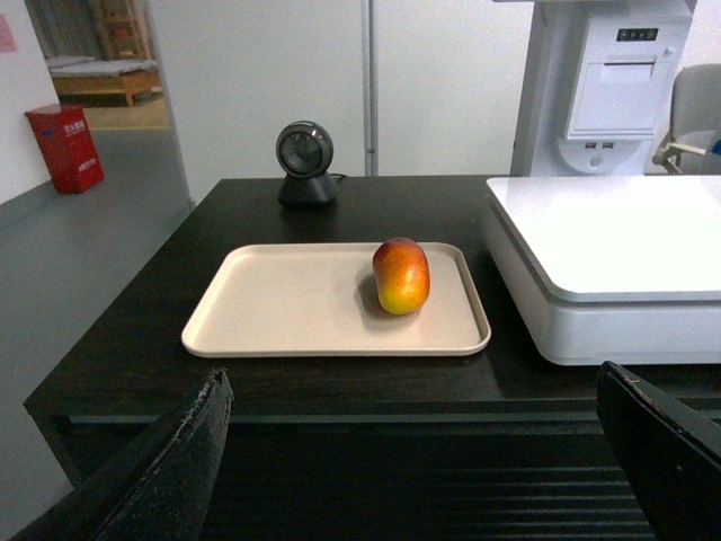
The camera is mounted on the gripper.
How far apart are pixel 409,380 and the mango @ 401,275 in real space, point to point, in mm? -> It comes to 111 millimetres.
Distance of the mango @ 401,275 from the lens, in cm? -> I'd say 46.1 centimetres.
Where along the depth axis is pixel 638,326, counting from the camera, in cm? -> 36.7 centimetres or so.
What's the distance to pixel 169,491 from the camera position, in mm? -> It's 75 millimetres away.
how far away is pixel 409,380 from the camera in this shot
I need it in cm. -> Estimated at 40.0 centimetres.
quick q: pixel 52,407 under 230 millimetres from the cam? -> no
